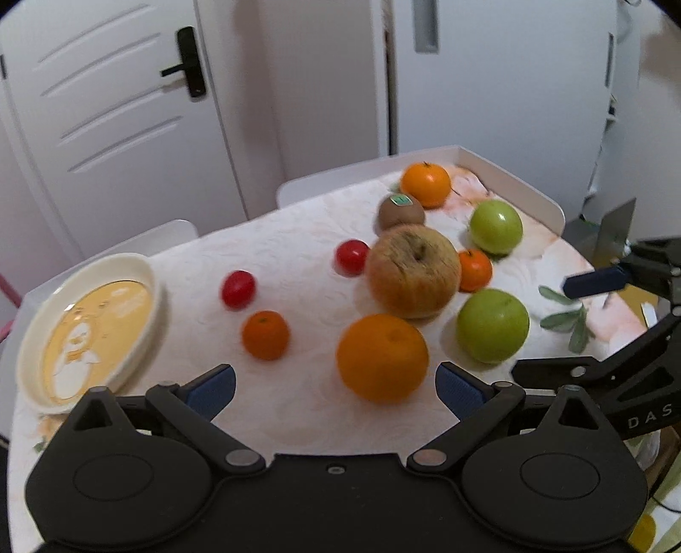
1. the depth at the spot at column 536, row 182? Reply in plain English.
The camera sees the spot at column 536, row 182 at a depth of 66.6 centimetres.
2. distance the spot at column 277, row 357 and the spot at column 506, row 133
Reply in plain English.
In the real scene, the spot at column 277, row 357 and the spot at column 506, row 133 are separated by 61.7 centimetres, point to point.
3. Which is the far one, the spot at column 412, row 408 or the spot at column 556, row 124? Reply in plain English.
Between the spot at column 556, row 124 and the spot at column 412, row 408, the one that lies farther from the camera is the spot at column 556, row 124.
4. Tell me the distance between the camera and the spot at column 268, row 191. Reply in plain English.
The camera's distance to the spot at column 268, row 191 comes out to 126.0 centimetres.
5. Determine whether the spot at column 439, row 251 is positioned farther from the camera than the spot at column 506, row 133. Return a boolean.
False
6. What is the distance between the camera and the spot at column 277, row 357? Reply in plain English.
Along the camera's viewing axis, the spot at column 277, row 357 is 23.0 centimetres out.
